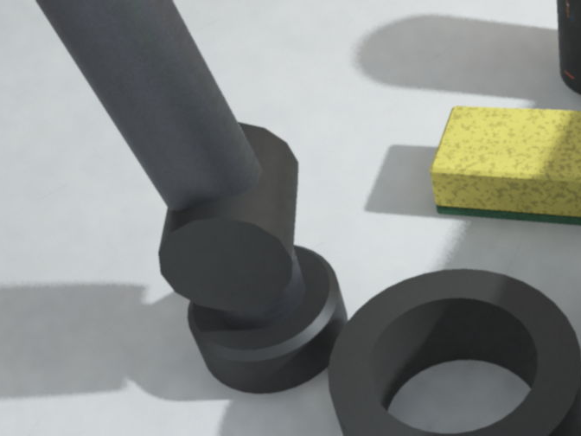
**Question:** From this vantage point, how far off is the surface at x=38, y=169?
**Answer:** I'd estimate 70.9 centimetres.

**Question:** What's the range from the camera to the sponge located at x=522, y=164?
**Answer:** Maybe 55.1 centimetres.

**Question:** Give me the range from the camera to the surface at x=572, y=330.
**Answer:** Close to 44.9 centimetres.

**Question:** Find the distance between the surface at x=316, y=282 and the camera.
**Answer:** 52.3 centimetres from the camera.

